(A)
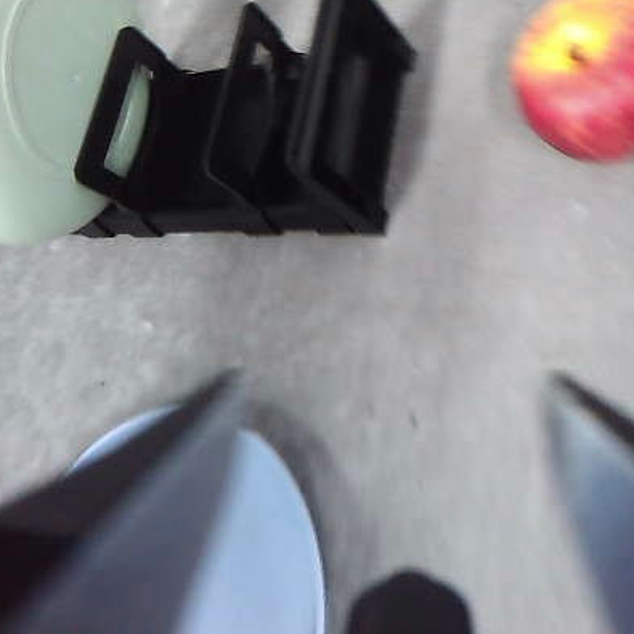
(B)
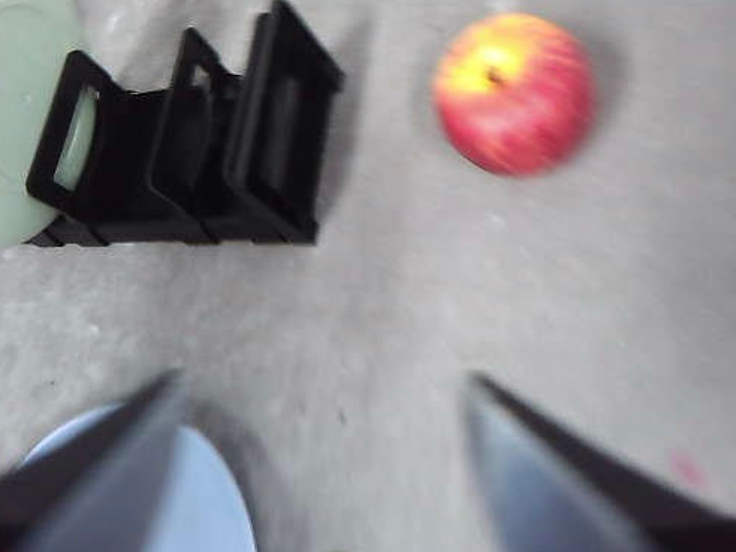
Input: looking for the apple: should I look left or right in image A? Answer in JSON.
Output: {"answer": "right"}
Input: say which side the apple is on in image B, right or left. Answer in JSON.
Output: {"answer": "right"}
